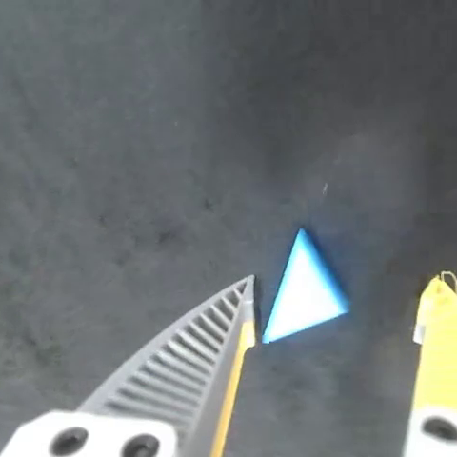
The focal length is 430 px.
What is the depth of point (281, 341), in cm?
17.3
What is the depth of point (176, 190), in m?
0.145
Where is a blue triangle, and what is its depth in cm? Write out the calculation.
Location: (309, 299)
Opposite edges: (279, 284), (346, 306)
Size in the image = sqrt((346 - 279)**2 + (306 - 284)**2) = 71 px
Real size ~ 2.7 cm
Distance from the camera = focal length * real size / size in the image = 430 * 2.7 / 71 = 16.4 cm
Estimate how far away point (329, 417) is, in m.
0.191
